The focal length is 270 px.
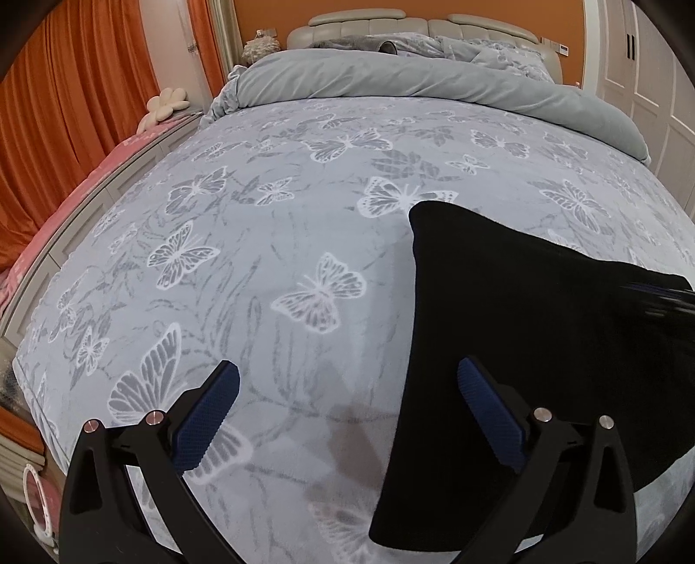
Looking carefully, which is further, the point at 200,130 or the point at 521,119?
the point at 200,130

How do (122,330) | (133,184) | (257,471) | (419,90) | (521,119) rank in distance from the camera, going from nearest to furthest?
(257,471) → (122,330) → (521,119) → (419,90) → (133,184)

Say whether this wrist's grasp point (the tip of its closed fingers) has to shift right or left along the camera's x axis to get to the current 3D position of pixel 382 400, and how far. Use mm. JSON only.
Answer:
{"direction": "right", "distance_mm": 24}

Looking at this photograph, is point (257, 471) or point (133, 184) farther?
point (133, 184)

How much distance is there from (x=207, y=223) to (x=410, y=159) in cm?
30.3

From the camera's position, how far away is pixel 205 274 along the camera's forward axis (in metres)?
0.252

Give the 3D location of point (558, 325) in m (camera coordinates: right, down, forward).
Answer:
(0.149, 0.030, 0.142)

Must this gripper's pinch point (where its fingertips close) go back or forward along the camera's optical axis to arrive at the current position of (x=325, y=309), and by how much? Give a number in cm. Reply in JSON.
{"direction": "forward", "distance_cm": 7.9}

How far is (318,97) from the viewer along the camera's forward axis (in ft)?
2.544

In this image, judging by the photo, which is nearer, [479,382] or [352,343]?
[479,382]

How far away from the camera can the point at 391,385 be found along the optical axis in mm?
165

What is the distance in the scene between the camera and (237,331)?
0.669ft

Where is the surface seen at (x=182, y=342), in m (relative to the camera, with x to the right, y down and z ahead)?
(-0.144, 0.053, 0.200)

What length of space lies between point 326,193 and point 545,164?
40.2cm

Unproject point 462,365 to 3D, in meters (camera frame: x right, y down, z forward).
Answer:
(0.060, 0.043, 0.124)

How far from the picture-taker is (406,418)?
0.404 feet

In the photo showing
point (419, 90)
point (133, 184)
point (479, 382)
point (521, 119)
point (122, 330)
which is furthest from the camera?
point (133, 184)

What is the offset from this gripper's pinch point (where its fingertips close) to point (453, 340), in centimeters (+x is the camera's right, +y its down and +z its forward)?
(6.4, -0.1, 1.5)

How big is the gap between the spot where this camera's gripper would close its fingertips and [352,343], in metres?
0.058

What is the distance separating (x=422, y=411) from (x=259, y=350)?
0.125 m

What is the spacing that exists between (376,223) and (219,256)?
17.2cm

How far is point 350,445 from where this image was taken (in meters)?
0.141

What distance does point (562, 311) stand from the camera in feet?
0.485

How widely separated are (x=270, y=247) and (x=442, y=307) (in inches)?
7.08

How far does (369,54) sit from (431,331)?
108.0 cm

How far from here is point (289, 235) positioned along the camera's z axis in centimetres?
27.3

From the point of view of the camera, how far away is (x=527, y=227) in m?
0.245
